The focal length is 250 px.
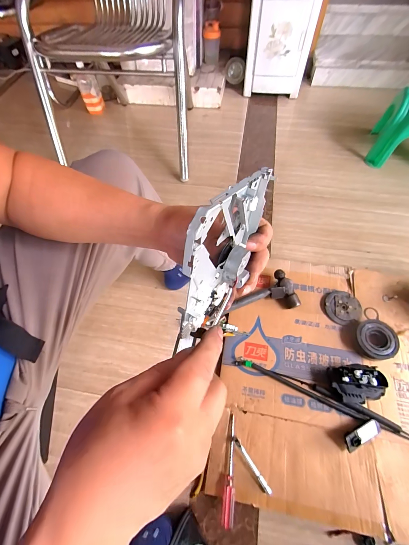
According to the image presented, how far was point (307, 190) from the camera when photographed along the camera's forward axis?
1.03m

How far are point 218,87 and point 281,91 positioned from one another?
1.204ft

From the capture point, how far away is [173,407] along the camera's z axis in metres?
0.14

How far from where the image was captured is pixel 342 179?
3.473ft

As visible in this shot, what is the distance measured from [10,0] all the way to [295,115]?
4.356ft

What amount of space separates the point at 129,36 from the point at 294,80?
867mm

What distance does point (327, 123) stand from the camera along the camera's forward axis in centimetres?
130.7

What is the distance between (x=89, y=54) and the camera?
29.76 inches

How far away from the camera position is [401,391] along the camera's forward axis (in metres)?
0.63

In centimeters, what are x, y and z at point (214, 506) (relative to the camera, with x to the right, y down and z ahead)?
(2.1, 49.9, 53.9)

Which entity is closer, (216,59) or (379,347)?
(379,347)

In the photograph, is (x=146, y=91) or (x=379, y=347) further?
(x=146, y=91)

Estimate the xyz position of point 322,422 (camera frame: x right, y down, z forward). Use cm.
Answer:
(28.1, 35.6, 59.9)

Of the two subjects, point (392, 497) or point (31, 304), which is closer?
point (31, 304)

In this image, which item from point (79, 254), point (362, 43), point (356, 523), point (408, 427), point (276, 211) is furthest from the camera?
point (362, 43)

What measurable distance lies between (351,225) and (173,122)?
0.98m

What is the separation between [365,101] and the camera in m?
1.37

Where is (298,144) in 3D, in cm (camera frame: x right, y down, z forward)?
(45.0, -61.6, 121.1)

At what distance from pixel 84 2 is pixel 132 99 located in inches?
18.44

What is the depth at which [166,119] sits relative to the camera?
1.32 meters

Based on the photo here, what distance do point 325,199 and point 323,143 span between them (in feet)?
1.28

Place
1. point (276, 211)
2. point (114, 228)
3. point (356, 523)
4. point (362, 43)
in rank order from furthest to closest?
1. point (362, 43)
2. point (276, 211)
3. point (356, 523)
4. point (114, 228)

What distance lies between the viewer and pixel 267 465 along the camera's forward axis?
0.56m
